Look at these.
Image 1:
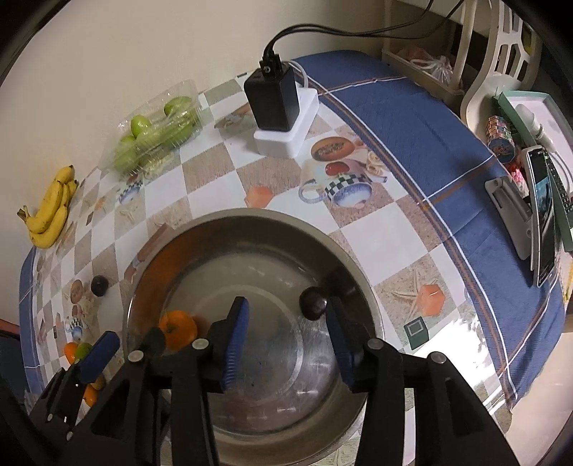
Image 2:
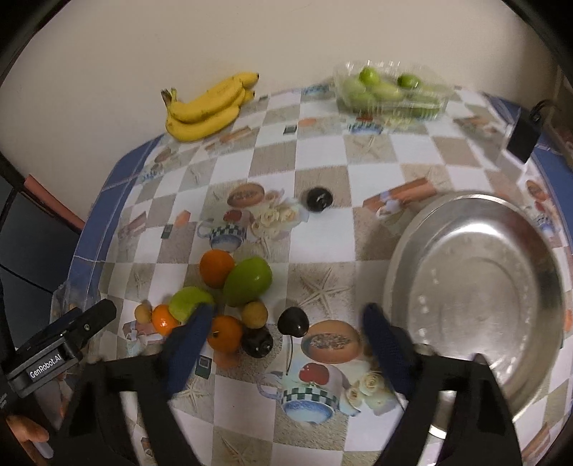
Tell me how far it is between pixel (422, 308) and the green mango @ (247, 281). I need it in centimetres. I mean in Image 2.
15.9
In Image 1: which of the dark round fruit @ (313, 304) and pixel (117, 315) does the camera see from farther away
pixel (117, 315)
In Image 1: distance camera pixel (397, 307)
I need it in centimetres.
16.6
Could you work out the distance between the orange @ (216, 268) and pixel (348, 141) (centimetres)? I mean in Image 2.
23.0
